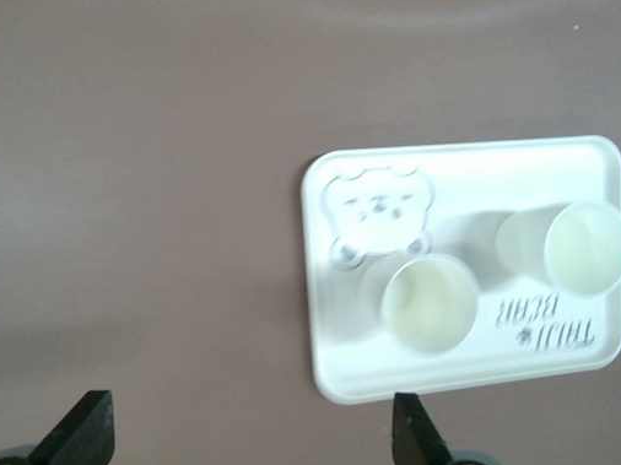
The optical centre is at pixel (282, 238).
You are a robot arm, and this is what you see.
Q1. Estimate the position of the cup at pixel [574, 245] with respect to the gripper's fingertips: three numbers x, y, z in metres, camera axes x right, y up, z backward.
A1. (0.258, 0.056, -0.236)

